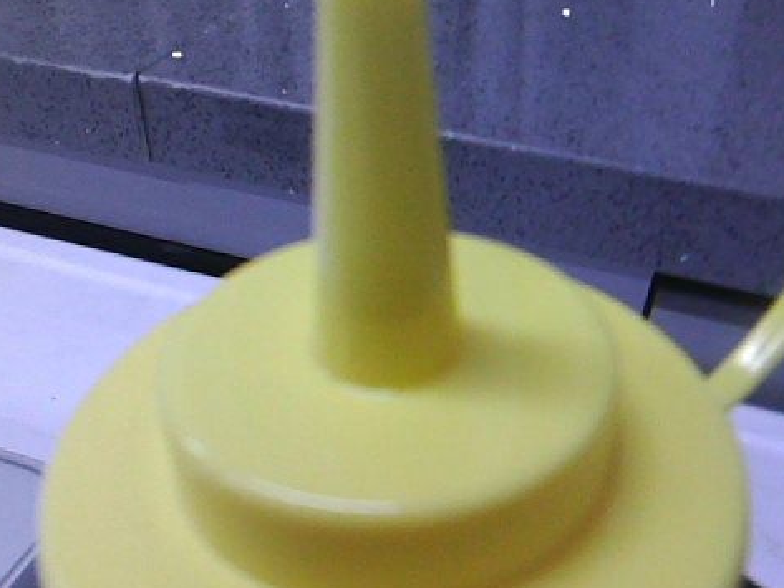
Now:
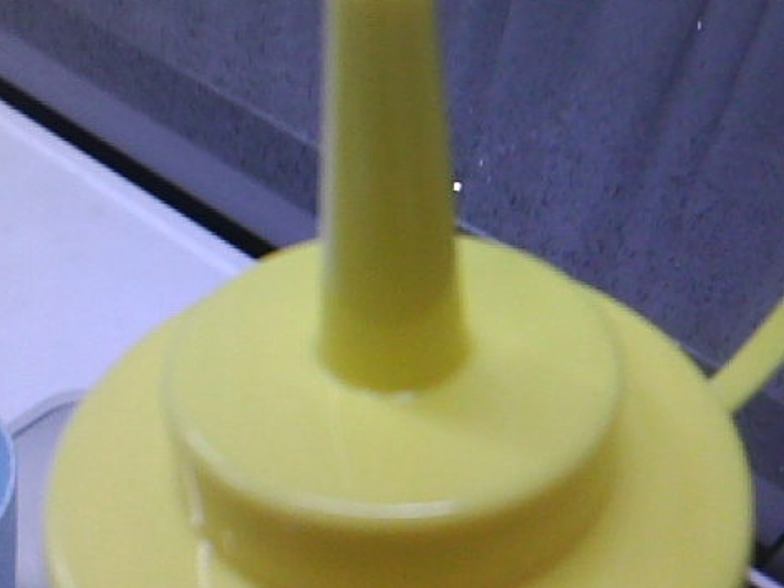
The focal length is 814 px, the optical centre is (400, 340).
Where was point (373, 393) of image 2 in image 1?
moved
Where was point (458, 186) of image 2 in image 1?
[181, 56]
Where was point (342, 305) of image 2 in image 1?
moved
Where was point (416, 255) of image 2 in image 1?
moved
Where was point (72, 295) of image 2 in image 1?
out of view
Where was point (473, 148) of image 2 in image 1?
[200, 23]
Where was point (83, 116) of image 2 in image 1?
out of view
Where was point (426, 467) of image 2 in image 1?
moved
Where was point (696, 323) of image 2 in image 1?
[471, 118]
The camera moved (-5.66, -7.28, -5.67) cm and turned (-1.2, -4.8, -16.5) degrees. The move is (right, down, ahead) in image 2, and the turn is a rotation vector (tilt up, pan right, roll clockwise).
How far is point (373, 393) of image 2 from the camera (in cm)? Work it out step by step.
Same point in image 1: it moved, so can't triangulate
Depth by eye: about 6.0 cm
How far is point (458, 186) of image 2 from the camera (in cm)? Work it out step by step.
Same point in image 1: (181, 56)
Lens distortion: small
Without the rotation = (181, 56) rotated by (1.2, 4.8, 16.5) degrees = (341, 1)
Shift in y = 1 - 186 = -185 px
Pixels from centre = 1 - 340 = -339 px
Depth = (focal length * move down - pixels from centre * move ahead) / shift = (814 * (-7.28) - (-339) * (-5.67)) / (-185) = (-5925.92 - 1922.13) / (-185) = -7848.05 / (-185) = 42.4 cm
